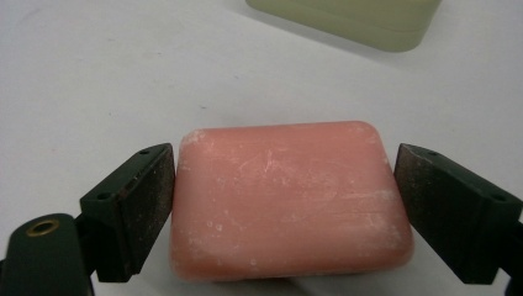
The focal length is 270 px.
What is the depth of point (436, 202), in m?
0.07
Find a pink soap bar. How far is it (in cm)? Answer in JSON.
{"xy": [288, 207], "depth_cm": 7.6}
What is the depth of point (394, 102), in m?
0.14
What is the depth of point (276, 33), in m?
0.17
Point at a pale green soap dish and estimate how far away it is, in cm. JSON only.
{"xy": [385, 24], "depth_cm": 14.9}
